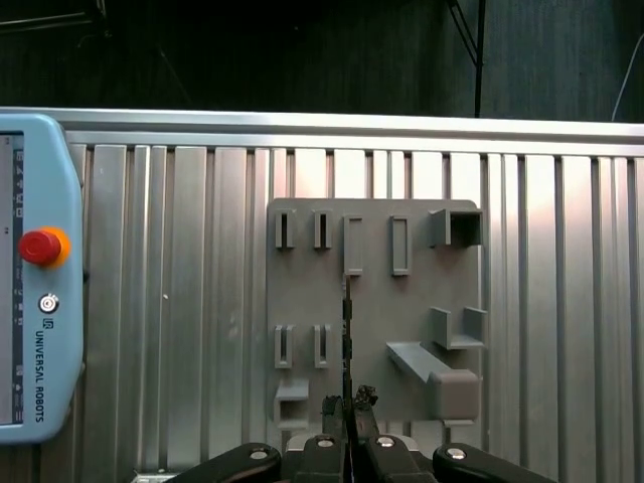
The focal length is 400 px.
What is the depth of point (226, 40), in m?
1.241
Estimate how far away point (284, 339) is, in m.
0.373
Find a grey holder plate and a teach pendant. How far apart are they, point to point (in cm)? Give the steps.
Grey holder plate: at (372, 313), depth: about 39.0 cm
Teach pendant: at (30, 283), depth: about 35.0 cm
Gap across the image: about 31.0 cm
Depth gap = 39.0 - 35.0 = 4.0 cm
Distance = sqrt(gap across the image^2 + depth gap^2) = sqrt(31.0^2 + 4.0^2) = 31.3 cm
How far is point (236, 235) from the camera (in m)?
0.394
